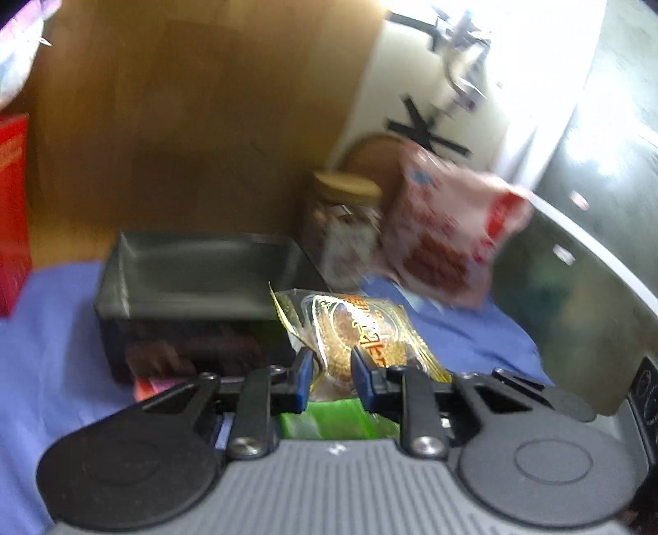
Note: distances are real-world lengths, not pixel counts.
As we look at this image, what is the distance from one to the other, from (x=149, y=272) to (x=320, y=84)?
11.74 inches

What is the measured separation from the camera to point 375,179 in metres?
0.470

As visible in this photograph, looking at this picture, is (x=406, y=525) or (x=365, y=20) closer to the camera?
(x=406, y=525)

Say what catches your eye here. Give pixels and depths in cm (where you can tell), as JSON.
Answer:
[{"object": "round sesame cake", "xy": [362, 329]}, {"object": "black open box", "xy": [197, 267], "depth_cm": 27.9}]

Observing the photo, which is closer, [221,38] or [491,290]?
[221,38]

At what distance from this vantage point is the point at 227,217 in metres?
0.407

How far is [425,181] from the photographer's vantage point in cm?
45.1

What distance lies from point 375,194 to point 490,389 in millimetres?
350

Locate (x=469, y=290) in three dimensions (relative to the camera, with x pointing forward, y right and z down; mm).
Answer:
(508, 236, 16)

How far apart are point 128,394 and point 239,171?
0.296 metres

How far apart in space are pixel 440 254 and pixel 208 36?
1.481 ft

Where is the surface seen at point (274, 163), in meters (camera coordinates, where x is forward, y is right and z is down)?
(0.383, -0.083, -0.159)

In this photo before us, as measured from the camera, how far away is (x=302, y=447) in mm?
62

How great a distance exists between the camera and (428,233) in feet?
1.538

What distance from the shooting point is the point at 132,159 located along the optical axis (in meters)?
0.284

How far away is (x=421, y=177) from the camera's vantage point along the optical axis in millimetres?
452

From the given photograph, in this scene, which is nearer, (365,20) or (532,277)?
(365,20)

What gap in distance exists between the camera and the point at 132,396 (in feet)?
0.688
